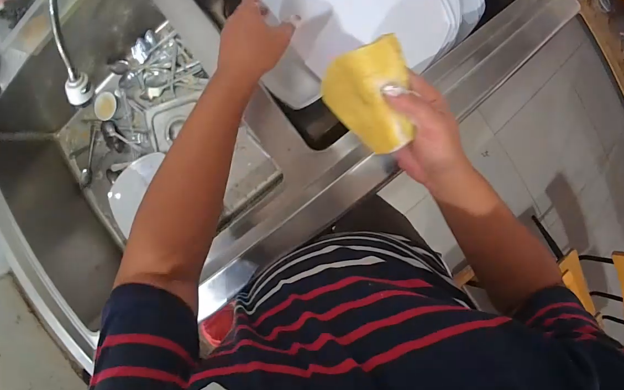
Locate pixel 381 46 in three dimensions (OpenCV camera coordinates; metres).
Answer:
(0.059, -0.126, 0.266)

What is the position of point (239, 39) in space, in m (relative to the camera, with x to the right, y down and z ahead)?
(-0.080, -0.168, 0.338)

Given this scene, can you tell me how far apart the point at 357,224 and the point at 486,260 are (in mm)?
372

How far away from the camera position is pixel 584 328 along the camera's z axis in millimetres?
209

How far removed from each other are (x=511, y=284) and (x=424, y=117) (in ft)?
0.734

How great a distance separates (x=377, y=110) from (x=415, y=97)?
0.037m

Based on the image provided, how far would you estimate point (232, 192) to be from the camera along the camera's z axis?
2.517 ft

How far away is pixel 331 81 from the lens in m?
0.318

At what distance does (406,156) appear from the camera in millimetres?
338

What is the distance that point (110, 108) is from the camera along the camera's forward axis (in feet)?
2.360

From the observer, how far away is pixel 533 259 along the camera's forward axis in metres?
0.324

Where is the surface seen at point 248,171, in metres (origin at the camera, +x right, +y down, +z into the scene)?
(-0.141, -0.051, 0.754)

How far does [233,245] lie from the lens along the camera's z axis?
1.560ft

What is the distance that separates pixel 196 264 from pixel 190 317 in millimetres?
58

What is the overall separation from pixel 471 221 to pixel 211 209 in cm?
27.5

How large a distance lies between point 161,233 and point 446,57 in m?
0.444

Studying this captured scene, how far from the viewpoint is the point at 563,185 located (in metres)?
1.390

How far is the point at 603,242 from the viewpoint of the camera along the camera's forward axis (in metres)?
1.464
